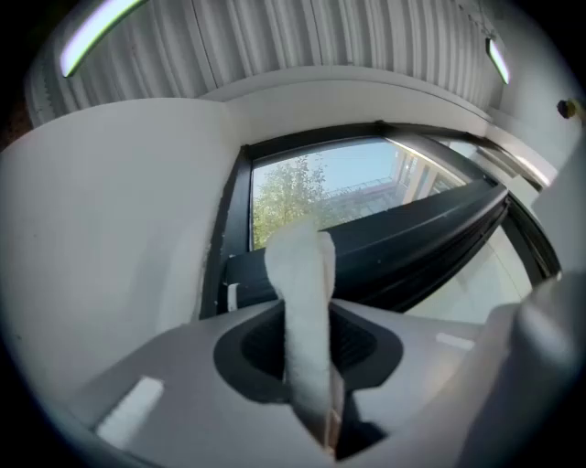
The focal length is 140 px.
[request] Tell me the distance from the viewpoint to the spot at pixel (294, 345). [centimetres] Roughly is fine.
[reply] 8 centimetres.
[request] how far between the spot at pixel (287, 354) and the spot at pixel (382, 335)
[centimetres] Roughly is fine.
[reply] 8 centimetres.
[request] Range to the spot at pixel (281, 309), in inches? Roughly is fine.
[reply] 4 inches.
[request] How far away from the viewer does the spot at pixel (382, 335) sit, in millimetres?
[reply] 51 millimetres.
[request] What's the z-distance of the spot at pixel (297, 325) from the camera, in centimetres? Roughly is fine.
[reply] 9 centimetres.
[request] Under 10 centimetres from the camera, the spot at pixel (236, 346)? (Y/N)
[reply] Y.
